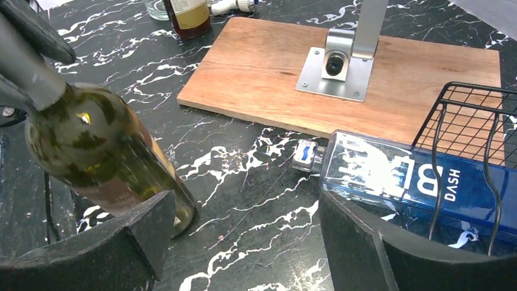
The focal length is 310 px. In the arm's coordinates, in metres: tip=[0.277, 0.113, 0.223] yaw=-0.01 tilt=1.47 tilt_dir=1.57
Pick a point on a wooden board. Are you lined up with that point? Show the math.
Wooden board: at (240, 86)
Going straight down, the gripper lands at: (265, 286)
Error right in the picture ≈ -0.026 m
Error up in the picture ≈ 0.288 m
Picture right, in the arm's axes = (cos(yaw), sin(yaw)) = (cos(-0.01), sin(-0.01)) = (1.000, -0.010)
Picture up, in the arm's axes = (-sin(yaw), cos(yaw)) = (0.010, 1.000)
Move = error right × picture right + error up × picture up = -0.026 × (1.000, -0.010) + 0.288 × (0.010, 1.000) = (-0.023, 0.288) m
New position = tip + move = (0.277, 0.113) + (-0.023, 0.288) = (0.254, 0.401) m
Distance to move = √((-0.023)² + 0.288²) = 0.289 m
Lined up (within 0.02 m)? 0.289 ≥ 0.02, so no
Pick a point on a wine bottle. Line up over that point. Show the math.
Wine bottle: at (93, 146)
Going straight down, the gripper lands at: (265, 286)
Error right in the picture ≈ -0.102 m
Error up in the picture ≈ 0.050 m
Picture right, in the arm's axes = (cos(yaw), sin(yaw)) = (cos(-0.01), sin(-0.01)) = (1.000, -0.010)
Picture up, in the arm's axes = (-sin(yaw), cos(yaw)) = (0.010, 1.000)
Move = error right × picture right + error up × picture up = -0.102 × (1.000, -0.010) + 0.050 × (0.010, 1.000) = (-0.101, 0.051) m
New position = tip + move = (0.277, 0.113) + (-0.101, 0.051) = (0.176, 0.164) m
Distance to move = √((-0.101)² + 0.051²) = 0.113 m
Already lined up (within 0.02 m)? 0.113 ≥ 0.02, so no
